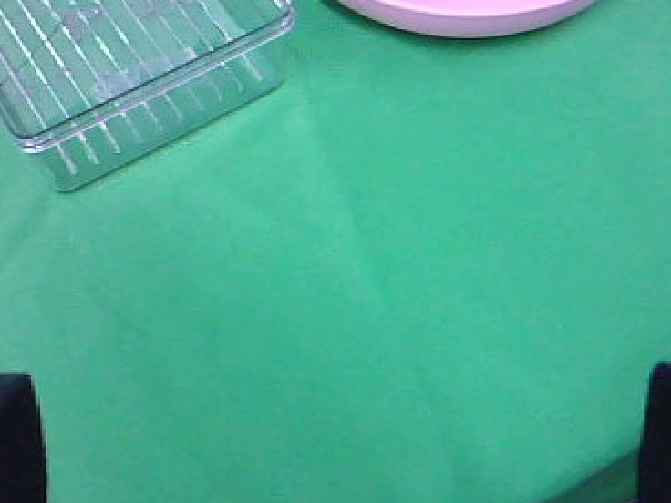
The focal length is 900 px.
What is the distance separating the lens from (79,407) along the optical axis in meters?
0.362

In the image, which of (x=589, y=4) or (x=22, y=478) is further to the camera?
(x=589, y=4)

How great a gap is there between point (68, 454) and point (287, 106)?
0.185 meters

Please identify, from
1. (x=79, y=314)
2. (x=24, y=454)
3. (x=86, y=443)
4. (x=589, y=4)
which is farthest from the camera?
(x=589, y=4)

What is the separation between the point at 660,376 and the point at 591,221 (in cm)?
29.7

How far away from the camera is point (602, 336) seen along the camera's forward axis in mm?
376

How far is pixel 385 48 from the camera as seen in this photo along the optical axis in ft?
1.473

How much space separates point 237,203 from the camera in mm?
407

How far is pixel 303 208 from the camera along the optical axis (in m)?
0.405

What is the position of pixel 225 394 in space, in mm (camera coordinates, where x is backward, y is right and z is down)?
(-365, -44, 57)

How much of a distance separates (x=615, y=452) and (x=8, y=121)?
0.278 m

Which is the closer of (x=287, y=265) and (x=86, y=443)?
(x=86, y=443)

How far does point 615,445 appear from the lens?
0.358 metres

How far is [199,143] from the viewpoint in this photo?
42.3 cm

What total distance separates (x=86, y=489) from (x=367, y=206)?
0.164 metres

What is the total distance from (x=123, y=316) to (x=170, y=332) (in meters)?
0.022

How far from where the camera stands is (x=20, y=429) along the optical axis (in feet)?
0.372

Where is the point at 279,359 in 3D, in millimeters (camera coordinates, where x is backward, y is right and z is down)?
(-372, -23, 44)

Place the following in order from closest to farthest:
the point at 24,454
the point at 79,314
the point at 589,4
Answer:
the point at 24,454, the point at 79,314, the point at 589,4

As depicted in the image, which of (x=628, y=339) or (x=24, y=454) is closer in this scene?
(x=24, y=454)

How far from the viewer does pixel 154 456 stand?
35.4 centimetres

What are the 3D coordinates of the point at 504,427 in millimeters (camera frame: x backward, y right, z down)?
(-358, 66, 69)

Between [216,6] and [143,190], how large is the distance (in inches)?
4.53
